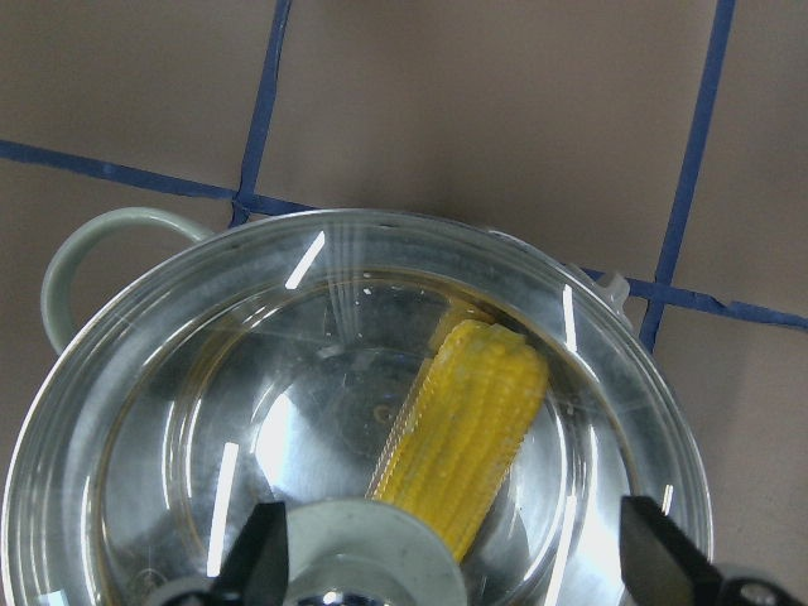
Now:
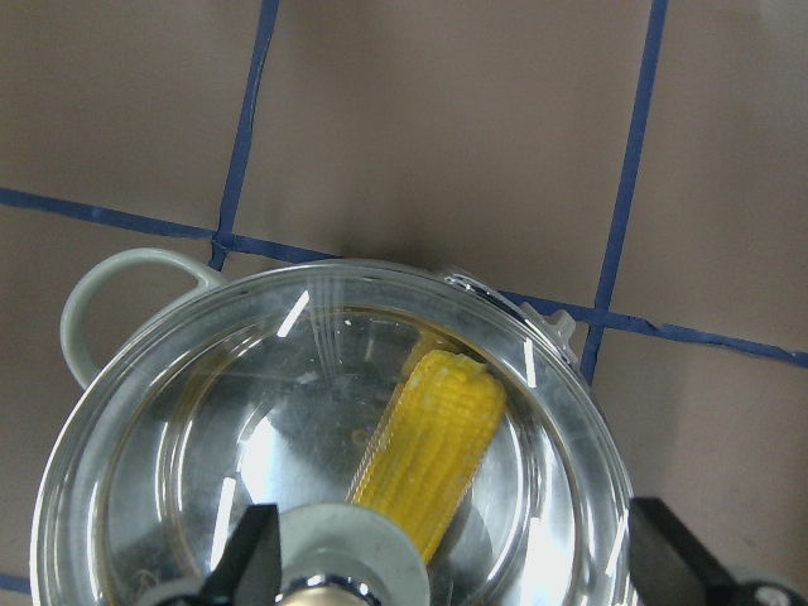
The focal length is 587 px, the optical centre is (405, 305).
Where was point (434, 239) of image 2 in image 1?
[477, 202]
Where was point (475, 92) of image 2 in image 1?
[526, 37]
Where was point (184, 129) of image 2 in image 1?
[203, 77]
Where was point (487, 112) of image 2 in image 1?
[540, 60]
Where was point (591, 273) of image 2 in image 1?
[652, 243]
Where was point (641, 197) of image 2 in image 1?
[712, 158]
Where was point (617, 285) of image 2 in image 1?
[681, 258]
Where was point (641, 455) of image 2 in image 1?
[702, 446]
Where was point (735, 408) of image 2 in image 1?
out of view
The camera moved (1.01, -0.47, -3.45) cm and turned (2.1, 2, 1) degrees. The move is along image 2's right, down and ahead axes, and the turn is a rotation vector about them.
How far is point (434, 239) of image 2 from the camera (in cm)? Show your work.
Same point in image 1: (477, 202)
Lens distortion: small
With the camera's turn undone = (477, 202) rotated by (-2.1, -2, -1) degrees = (454, 223)
Shift in x = 454 − 434 = 20 px
Pixels from centre = 454 − 405 = 49 px
Depth = (focal length × move right − pixels from centre × move ahead) / shift = (587 × 1.01 − 49 × (-3.45)) / 20 = (592.87 − (-169.05)) / 20 = 761.92 / 20 = 38.1 cm
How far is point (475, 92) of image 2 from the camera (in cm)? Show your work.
Same point in image 1: (526, 37)
Lens distortion: small
With the camera's turn undone = (526, 37) rotated by (-2.1, -2, -1) degrees = (499, 62)
Shift in y = 62 − 92 = -30 px
Pixels from centre = 62 − 305 = -243 px
Depth = (focal length × move down − pixels from centre × move ahead) / shift = (587 × (-0.47) − (-243) × (-3.45)) / (-30) = (-275.89 − 838.35) / (-30) = -1114.24 / (-30) = 37.1 cm
